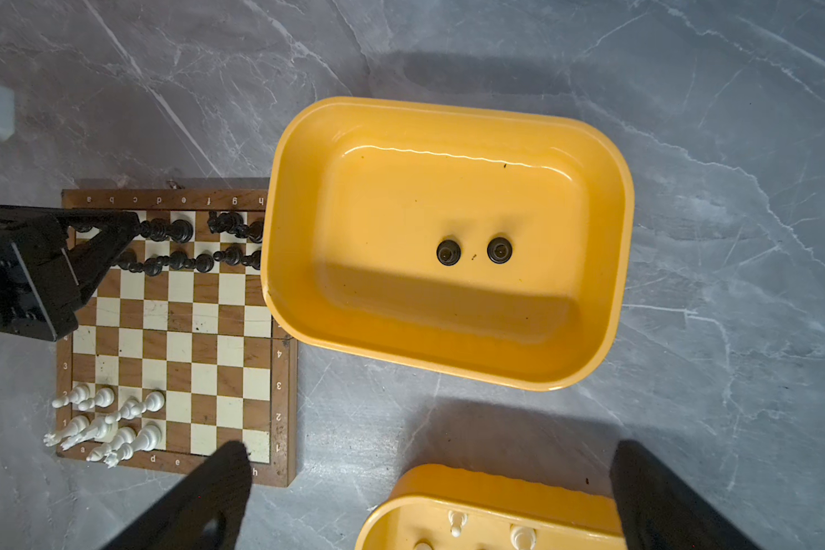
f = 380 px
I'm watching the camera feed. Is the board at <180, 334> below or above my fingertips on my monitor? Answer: Above
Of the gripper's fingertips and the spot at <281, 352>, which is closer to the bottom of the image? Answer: The gripper's fingertips
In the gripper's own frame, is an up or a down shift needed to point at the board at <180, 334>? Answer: Down
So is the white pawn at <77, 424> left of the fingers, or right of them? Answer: Left
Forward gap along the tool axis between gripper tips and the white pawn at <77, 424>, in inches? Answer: 7.0 in
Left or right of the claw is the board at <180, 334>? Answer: Left
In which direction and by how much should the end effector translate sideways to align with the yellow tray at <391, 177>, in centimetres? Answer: 2.8 cm to the left
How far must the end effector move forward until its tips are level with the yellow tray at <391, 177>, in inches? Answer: 9.7 in
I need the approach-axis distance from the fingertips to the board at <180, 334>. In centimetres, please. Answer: 20.8 cm
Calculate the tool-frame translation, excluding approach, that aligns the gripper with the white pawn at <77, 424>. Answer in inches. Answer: 12.5 in to the left, then 8.0 in down
